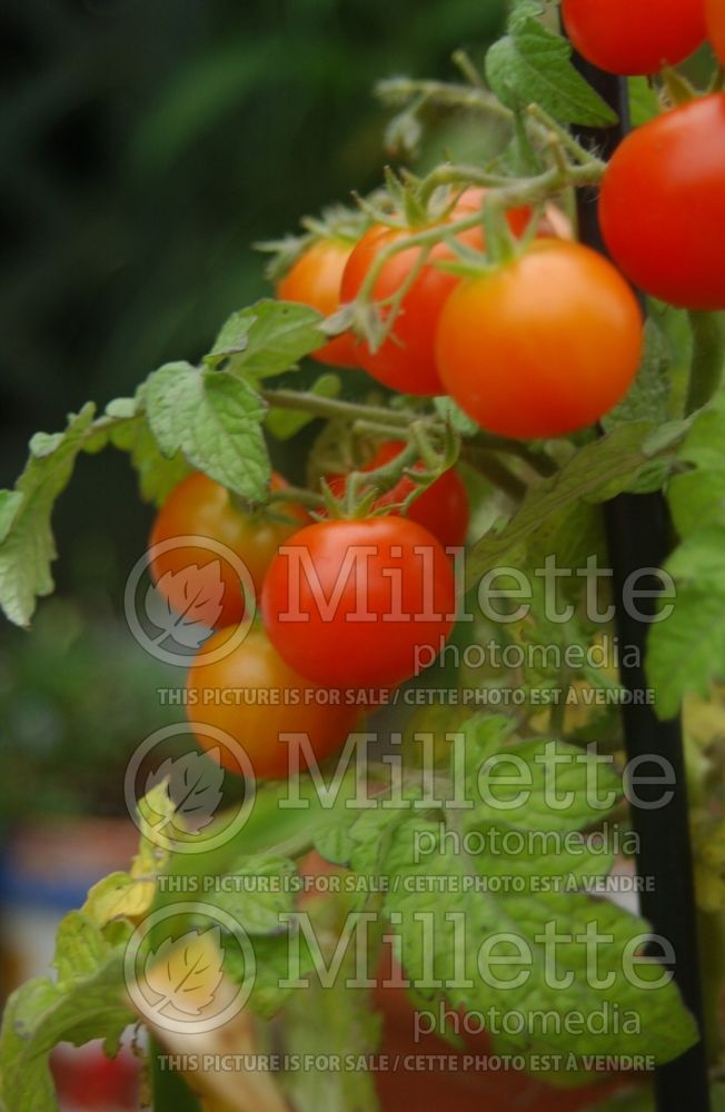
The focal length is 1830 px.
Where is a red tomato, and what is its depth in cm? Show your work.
Location: (542, 341)
Endpoints: (450, 393), (631, 290)
Span in pixels = √((631 − 450)² + (393 − 290)²) = 208 px
Actual span ≈ 2.6 cm
Depth = focal length × actual span ÷ span in pixels = 1830 × 2.6 ÷ 208 = 22.9 cm
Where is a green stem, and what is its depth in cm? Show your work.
Location: (338, 408)
Endpoints: (261, 396), (418, 419)
Span in pixels = √((418 − 261)² + (419 − 396)²) = 159 px
Actual span ≈ 2.5 cm
Depth = focal length × actual span ÷ span in pixels = 1830 × 2.5 ÷ 159 = 28.8 cm
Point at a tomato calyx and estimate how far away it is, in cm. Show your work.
Location: (390, 475)
Endpoints: (314, 515), (458, 438)
Span in pixels = √((458 − 314)² + (515 − 438)²) = 163 px
Actual span ≈ 2.5 cm
Depth = focal length × actual span ÷ span in pixels = 1830 × 2.5 ÷ 163 = 28.1 cm
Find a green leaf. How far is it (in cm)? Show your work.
Location: (529, 959)
Endpoints: (387, 872), (683, 1050)
Span in pixels = √((683 − 387)² + (1050 − 872)²) = 345 px
Actual span ≈ 4.8 cm
Depth = focal length × actual span ÷ span in pixels = 1830 × 4.8 ÷ 345 = 25.5 cm
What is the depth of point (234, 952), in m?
0.268
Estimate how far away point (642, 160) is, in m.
0.235
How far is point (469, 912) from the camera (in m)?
0.255
